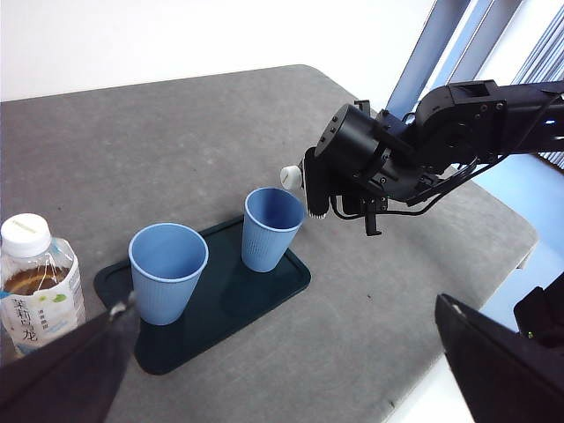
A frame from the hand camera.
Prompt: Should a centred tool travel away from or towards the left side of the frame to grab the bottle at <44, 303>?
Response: towards

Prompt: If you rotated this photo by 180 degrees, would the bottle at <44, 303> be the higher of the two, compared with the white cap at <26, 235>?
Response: yes

